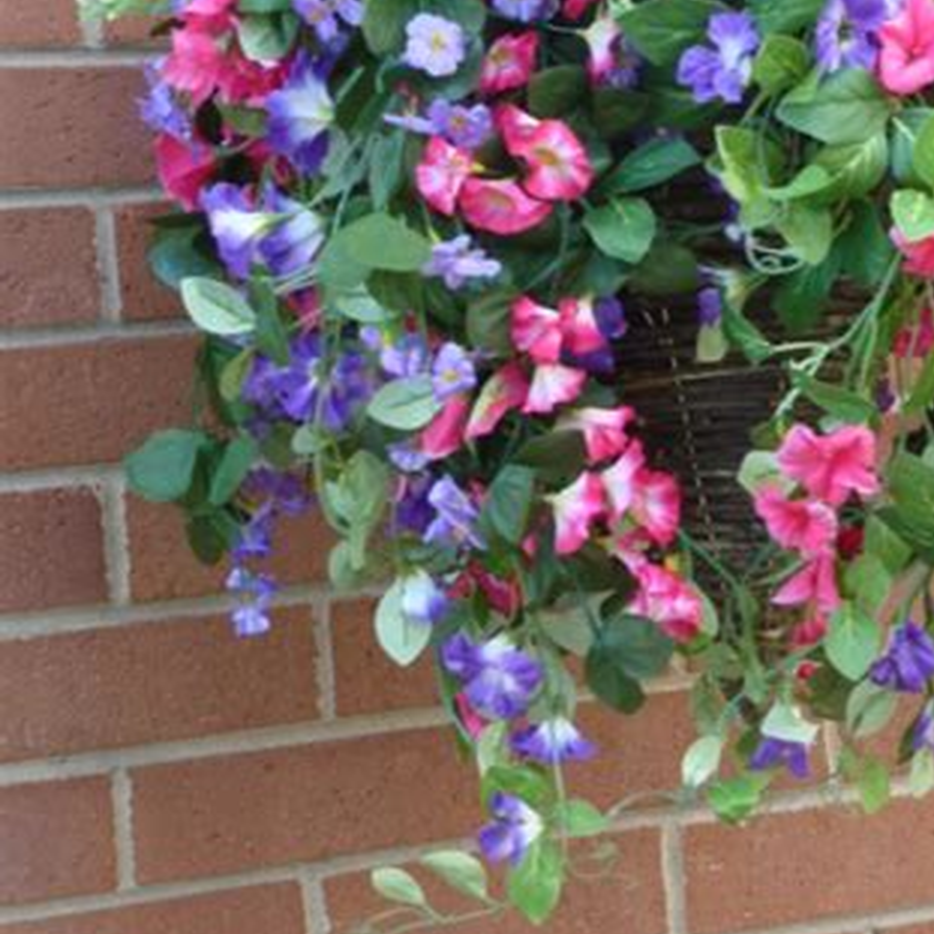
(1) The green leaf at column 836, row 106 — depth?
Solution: 1.71 m
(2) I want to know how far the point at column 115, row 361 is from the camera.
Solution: 2.14 m
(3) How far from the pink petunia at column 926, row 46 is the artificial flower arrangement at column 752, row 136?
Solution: 0.09 m
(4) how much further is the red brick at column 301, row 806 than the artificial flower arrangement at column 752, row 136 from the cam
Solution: 0.44 m
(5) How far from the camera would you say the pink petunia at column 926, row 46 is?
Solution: 1.71 m
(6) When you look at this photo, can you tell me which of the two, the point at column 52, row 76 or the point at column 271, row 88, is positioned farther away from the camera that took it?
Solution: the point at column 52, row 76
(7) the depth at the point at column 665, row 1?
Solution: 1.74 m
